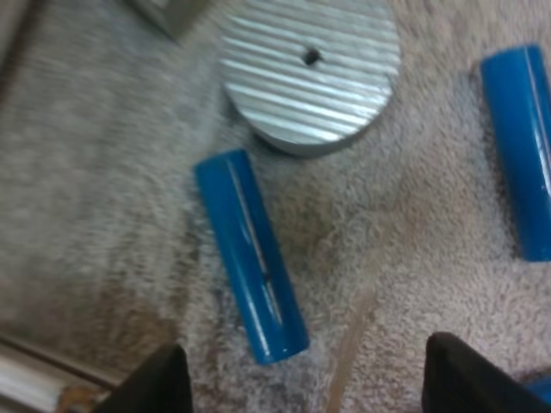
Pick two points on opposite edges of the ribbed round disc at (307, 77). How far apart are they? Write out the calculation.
Physical size ≈ 4.7 cm
Endpoints: (224, 77), (396, 77)
Size in the image = 396 - 224 = 172 px
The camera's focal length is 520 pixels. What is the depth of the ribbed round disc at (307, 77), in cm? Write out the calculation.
Depth = focal length · physical size / size in the image = 520 · 4.7 / 172 = 14.2 cm
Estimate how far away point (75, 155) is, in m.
0.174
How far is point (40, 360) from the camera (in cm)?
16.3
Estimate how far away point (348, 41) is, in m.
0.144
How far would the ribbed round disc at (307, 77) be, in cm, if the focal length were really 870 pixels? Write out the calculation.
Depth = focal length · physical size / size in the image = 870 · 4.7 / 172 = 23.8 cm
